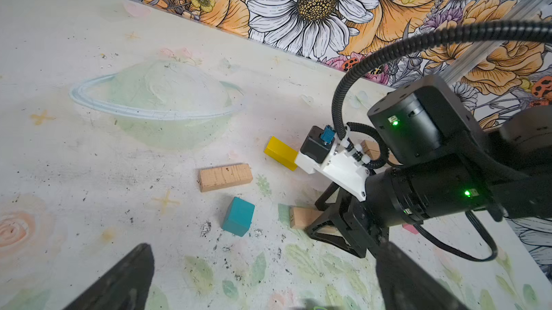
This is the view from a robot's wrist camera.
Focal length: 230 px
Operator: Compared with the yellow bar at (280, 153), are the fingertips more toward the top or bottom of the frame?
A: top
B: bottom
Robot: B
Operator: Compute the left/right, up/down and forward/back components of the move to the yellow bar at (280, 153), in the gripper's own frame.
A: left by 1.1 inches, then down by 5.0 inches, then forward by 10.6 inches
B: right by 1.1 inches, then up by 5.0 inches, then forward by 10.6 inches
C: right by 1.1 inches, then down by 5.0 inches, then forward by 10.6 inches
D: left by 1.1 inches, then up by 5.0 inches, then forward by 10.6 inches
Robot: C
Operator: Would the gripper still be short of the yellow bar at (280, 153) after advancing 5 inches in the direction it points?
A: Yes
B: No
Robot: A
